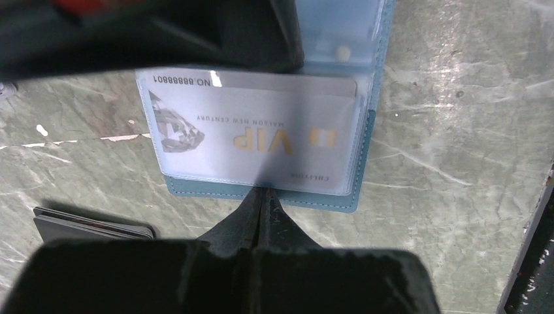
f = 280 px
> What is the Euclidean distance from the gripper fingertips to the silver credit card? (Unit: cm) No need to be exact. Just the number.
4
